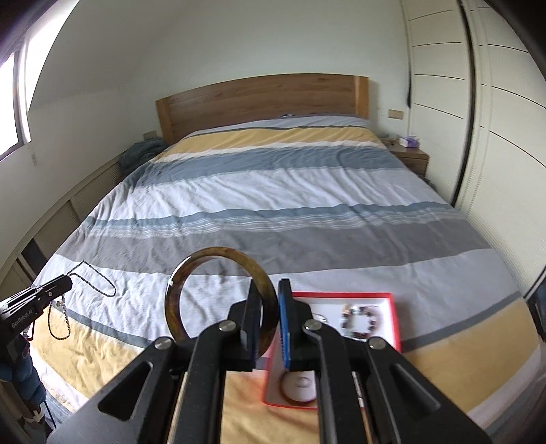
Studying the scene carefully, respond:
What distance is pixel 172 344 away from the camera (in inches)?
2.53

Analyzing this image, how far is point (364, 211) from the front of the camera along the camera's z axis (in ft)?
1.95

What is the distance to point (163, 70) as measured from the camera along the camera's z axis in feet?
4.26

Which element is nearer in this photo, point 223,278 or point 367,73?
point 223,278

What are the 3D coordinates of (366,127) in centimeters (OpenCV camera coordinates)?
(69.9, -74.4, 127.4)

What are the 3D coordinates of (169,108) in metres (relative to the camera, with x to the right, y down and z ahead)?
(-0.913, -1.106, 1.505)

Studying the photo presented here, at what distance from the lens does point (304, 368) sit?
0.217 feet

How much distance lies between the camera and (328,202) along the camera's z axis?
0.66 meters

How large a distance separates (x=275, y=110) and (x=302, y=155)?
771mm

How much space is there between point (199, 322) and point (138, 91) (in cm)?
215.5

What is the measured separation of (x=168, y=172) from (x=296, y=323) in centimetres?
125.0

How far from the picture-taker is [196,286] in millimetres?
441

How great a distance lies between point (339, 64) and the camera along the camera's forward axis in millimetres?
1272

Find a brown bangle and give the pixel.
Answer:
(191, 269)

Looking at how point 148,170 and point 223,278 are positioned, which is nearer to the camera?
point 223,278

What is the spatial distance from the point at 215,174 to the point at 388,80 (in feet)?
5.73

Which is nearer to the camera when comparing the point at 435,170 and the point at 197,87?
the point at 435,170

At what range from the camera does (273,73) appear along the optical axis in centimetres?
136.8

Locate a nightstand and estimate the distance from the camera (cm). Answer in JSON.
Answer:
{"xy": [413, 160], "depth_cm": 137.7}
